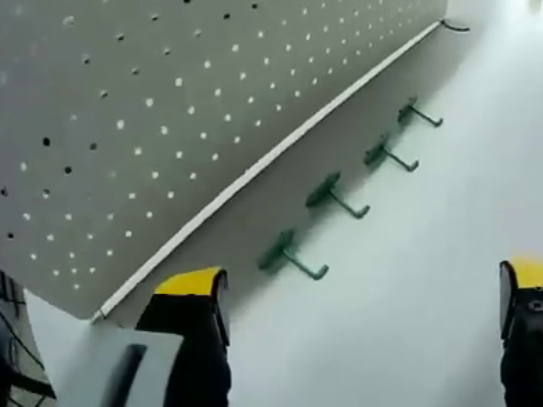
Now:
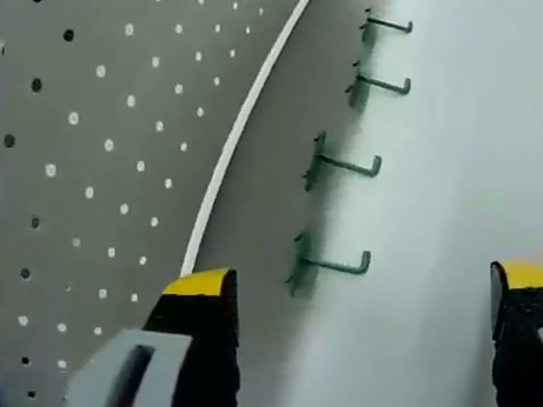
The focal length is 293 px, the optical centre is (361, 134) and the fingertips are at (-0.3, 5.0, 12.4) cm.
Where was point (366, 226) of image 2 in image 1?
[336, 250]
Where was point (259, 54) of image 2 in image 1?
[301, 115]
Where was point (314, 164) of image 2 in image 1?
[321, 192]
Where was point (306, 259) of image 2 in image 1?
[283, 251]
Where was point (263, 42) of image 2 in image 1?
[311, 103]
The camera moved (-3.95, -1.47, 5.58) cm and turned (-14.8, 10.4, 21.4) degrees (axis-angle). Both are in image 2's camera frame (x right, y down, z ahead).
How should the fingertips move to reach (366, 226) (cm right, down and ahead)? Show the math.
In image 1: (336, 250)
Lens distortion: small
Without the rotation = (336, 250) rotated by (14.8, -10.4, -21.4) degrees = (315, 182)
Shift in x = 315 - 366 = -51 px
Pixels from centre = 315 - 361 = -46 px
Depth = (focal length * move right - pixels from centre * move ahead) / shift = (293 * (-3.95) - (-46) * 5.58) / (-51) = (-1157.35 - (-256.68)) / (-51) = -900.67 / (-51) = 17.7 cm
Right of the camera ≈ 0.3 cm
Down from the camera ≈ 5.8 cm
Offset = (right, down, depth) - fingertips = (0.3, 5.8, 17.7) - (-0.3, 5.0, 12.4) = (0.6, 0.8, 5.3) cm
If I closed now, would that point be between the fingertips? no
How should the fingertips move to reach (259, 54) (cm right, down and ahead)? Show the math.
In image 1: (301, 115)
Lens distortion: too large to triangulate
Depth ≈ 23.1 cm
Right of the camera ≈ -8.7 cm
Down from the camera ≈ -6.8 cm
Offset = (right, down, depth) - fingertips = (-8.7, -6.8, 23.1) - (-0.3, 5.0, 12.4) = (-8.4, -11.8, 10.7) cm
If I closed now, would that point be between the fingertips? no
